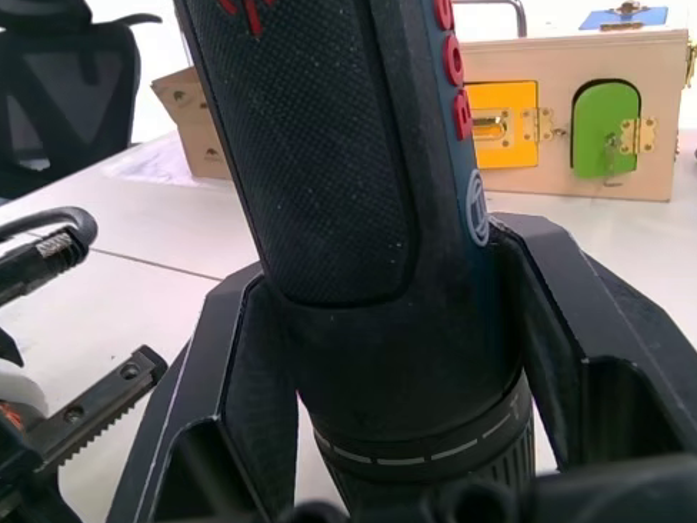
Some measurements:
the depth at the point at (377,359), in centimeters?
Approx. 7.9 cm.
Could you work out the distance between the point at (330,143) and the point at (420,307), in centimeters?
Approx. 2.5 cm.
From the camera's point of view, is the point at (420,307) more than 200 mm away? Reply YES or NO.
NO.
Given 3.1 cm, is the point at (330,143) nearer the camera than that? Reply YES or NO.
NO.
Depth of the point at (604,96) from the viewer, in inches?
Approx. 15.5 in.
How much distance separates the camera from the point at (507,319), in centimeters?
Approx. 8.4 cm.
